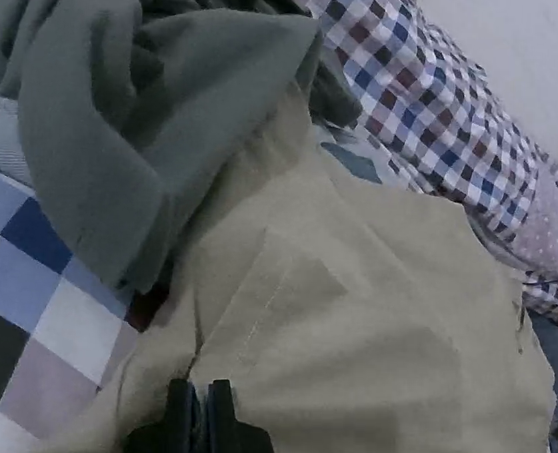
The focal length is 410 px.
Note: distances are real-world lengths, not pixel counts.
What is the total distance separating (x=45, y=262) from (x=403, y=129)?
57.1 cm

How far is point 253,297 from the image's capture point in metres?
0.136

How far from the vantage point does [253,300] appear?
0.446ft

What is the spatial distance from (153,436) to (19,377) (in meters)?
0.038

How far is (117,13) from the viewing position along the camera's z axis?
0.310 ft

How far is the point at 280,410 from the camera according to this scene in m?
0.125

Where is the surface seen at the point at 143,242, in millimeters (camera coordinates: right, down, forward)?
(-34, 4, 98)

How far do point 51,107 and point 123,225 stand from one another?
3.4cm

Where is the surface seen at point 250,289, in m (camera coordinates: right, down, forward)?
(-0.010, 0.021, 0.137)

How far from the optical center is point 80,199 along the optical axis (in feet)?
0.292

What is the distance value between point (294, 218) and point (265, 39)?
0.238 feet

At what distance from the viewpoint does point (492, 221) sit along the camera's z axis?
26.67 inches

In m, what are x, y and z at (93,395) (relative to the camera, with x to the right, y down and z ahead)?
(-0.049, 0.045, 0.096)

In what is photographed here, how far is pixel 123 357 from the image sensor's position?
111mm

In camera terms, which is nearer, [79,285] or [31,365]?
[31,365]

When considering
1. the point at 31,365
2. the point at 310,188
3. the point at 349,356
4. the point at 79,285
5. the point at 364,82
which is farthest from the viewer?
the point at 364,82

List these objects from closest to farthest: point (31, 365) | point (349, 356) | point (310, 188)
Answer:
point (31, 365)
point (349, 356)
point (310, 188)

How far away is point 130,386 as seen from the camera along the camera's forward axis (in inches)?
4.11

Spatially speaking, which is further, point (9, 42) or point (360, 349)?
point (360, 349)

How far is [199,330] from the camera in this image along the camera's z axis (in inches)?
4.92

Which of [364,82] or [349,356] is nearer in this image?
[349,356]

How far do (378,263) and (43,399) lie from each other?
148 millimetres

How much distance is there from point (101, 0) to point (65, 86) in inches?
1.25
